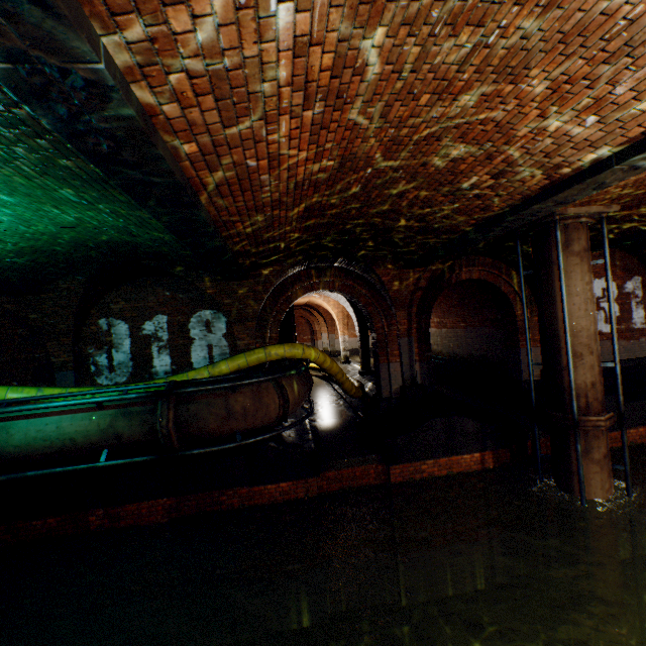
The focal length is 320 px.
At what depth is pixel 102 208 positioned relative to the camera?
161 inches

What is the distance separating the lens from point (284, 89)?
2.39m

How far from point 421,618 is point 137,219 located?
10.5 meters

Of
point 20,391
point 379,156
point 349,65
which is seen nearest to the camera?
point 349,65

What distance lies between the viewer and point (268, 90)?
92.5 inches

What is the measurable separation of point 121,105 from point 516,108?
10.6 ft

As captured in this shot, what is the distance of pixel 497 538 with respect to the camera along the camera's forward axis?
8.42 m

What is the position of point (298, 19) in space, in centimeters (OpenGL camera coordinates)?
(-14, 176, -187)

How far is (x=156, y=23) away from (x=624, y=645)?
12.0 meters

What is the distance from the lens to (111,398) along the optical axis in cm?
537

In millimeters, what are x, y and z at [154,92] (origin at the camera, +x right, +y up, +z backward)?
(-1068, 1466, -2053)

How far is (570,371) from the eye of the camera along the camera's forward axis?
649cm

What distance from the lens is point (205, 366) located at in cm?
797

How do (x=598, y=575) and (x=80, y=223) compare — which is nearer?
(x=80, y=223)

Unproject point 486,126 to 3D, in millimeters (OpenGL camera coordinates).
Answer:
(1644, 1980, -3258)

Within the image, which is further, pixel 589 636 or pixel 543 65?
pixel 589 636

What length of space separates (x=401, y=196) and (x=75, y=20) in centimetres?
428

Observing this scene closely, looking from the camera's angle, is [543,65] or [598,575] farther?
[598,575]

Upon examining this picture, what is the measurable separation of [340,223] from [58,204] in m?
4.22

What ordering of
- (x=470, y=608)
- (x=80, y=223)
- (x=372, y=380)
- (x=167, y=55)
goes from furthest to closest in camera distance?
(x=372, y=380)
(x=470, y=608)
(x=80, y=223)
(x=167, y=55)

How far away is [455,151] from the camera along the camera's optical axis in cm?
373

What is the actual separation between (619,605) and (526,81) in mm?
9859

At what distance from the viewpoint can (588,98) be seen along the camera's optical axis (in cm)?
279
